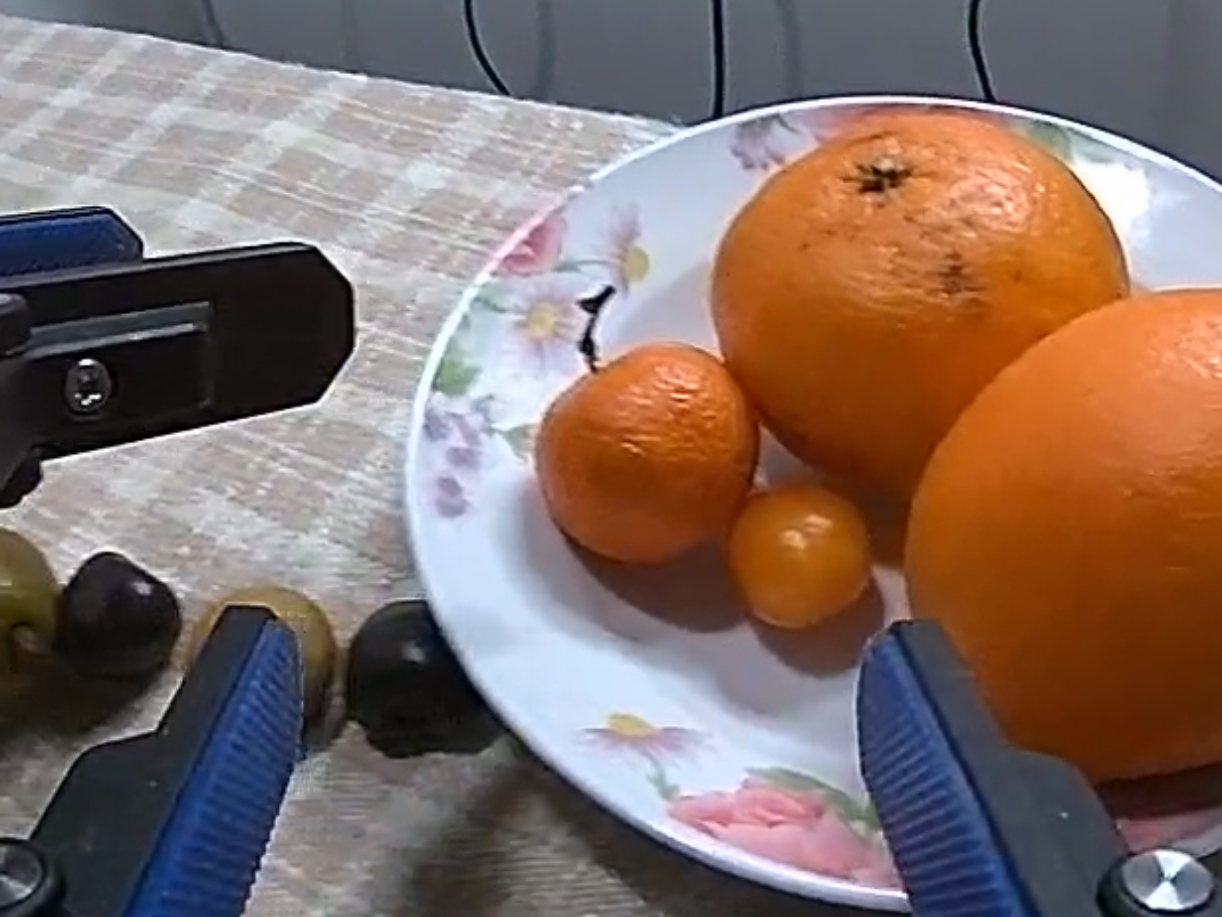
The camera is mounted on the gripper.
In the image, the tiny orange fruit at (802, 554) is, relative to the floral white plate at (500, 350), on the right.
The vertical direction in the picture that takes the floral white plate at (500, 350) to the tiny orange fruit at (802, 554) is down.
